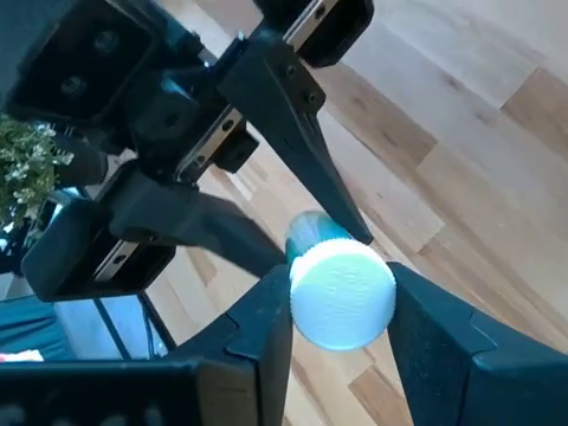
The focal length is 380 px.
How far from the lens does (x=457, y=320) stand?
7.0 centimetres

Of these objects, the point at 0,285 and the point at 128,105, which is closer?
the point at 128,105

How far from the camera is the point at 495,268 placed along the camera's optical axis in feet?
0.913

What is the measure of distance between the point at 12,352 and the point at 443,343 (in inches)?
105.05

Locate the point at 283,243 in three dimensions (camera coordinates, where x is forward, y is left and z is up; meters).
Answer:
(0.397, 0.000, -0.031)

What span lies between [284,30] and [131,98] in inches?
2.51

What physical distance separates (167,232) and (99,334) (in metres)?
2.370

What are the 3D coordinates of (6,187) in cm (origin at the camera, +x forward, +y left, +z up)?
(46.1, 32.2, 3.0)

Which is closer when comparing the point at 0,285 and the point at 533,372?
the point at 533,372

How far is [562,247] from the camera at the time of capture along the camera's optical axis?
0.827ft

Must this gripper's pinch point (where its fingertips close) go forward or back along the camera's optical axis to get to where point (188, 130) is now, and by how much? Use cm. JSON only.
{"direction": "forward", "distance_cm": 4.4}

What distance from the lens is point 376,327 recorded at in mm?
93

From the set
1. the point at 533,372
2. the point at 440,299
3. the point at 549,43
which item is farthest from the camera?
the point at 549,43

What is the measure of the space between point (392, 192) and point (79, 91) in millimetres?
252

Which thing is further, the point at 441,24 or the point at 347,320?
the point at 441,24

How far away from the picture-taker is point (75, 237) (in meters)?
0.160

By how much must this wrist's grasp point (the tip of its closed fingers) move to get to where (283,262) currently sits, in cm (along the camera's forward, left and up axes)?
(5.0, 1.7, -0.2)

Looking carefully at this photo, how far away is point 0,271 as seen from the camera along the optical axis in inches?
28.84

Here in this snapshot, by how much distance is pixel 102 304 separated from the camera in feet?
7.177

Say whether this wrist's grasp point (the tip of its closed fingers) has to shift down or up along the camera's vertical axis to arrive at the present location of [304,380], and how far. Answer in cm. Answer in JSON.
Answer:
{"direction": "down", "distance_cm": 15.1}

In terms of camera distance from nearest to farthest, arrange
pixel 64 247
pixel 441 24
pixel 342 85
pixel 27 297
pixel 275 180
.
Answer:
pixel 64 247 → pixel 441 24 → pixel 342 85 → pixel 275 180 → pixel 27 297

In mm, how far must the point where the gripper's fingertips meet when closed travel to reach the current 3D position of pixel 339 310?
18

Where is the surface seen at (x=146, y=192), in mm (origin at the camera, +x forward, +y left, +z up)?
(157, 55, 8)

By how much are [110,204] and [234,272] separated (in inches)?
11.36

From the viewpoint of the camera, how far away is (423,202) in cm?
30.9

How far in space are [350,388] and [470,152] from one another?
9.32 inches

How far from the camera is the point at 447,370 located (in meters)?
0.066
